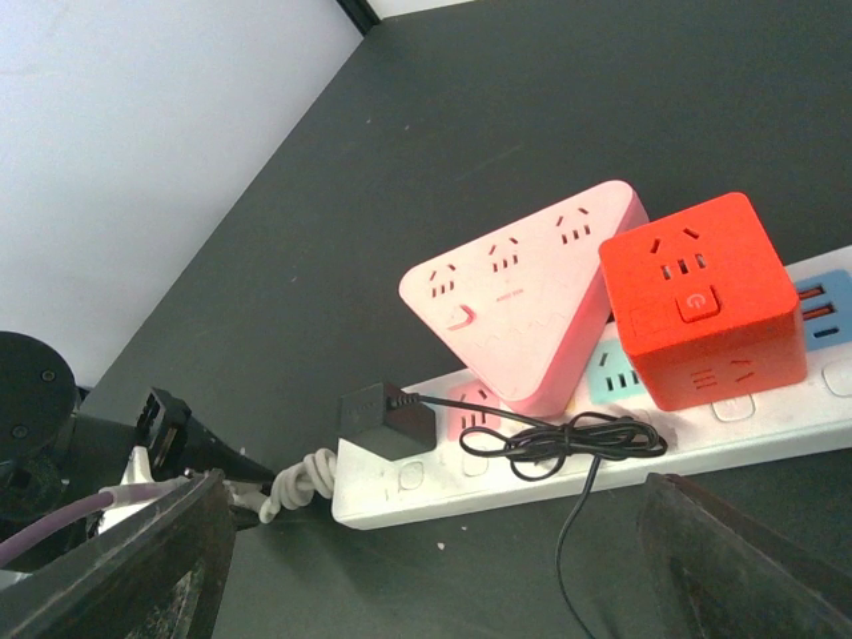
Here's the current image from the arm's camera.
### So how long's the red adapter block located at (699, 286)?
1) 0.141 m 2) 0.253 m 3) 0.044 m 4) 0.079 m
4) 0.079 m

### In three-dimensional space, how far apart are the pink adapter located at (515, 300) and the red adapter block located at (699, 286)?
1) 0.379 m 2) 0.103 m 3) 0.726 m 4) 0.198 m
2) 0.103 m

